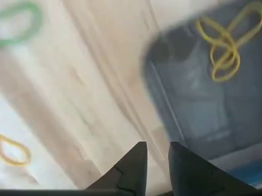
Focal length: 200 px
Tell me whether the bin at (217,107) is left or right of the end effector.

Right.

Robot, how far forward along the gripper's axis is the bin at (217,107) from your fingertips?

5.3 inches.

